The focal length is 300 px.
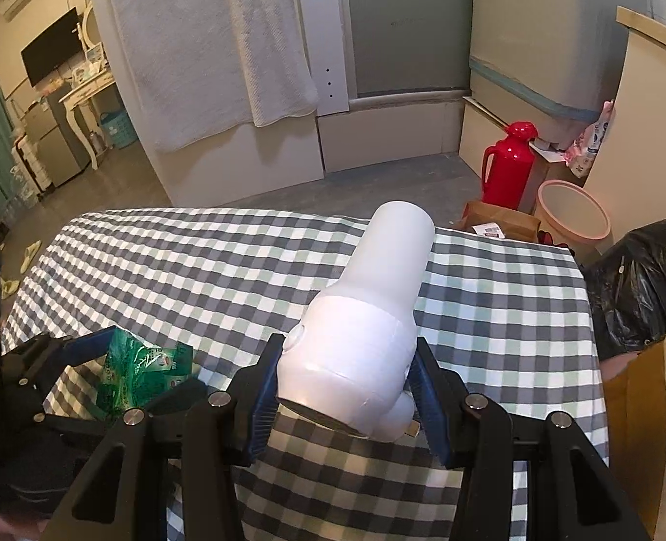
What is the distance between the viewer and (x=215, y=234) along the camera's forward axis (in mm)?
233

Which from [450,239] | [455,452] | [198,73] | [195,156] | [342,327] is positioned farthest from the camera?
[195,156]

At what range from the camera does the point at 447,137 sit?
43.38 inches

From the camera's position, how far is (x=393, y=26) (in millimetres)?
741

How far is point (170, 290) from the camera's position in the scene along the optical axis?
208 mm

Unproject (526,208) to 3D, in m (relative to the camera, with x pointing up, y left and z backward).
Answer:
(0.193, -0.603, -0.790)

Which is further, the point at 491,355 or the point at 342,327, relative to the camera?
the point at 491,355

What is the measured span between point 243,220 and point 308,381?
0.182 metres

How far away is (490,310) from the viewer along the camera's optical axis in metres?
0.160

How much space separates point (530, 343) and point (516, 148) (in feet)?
2.361

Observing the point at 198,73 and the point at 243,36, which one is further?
the point at 198,73

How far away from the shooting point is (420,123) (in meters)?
1.042

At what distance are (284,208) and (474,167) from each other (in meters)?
0.760

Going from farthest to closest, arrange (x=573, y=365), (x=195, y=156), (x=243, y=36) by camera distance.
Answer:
1. (x=195, y=156)
2. (x=243, y=36)
3. (x=573, y=365)

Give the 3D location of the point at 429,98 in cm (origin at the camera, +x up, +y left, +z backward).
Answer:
(65.1, -35.6, -96.5)

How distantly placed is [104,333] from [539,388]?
0.920ft

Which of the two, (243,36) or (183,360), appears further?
(243,36)

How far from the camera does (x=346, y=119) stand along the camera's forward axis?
0.987 meters

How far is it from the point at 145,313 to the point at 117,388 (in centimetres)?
6.7

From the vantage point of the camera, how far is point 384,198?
3.355 ft

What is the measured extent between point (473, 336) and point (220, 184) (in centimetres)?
109.0

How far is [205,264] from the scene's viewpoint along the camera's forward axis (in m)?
0.215

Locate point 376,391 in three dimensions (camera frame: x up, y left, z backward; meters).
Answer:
(-0.035, -0.012, -0.083)
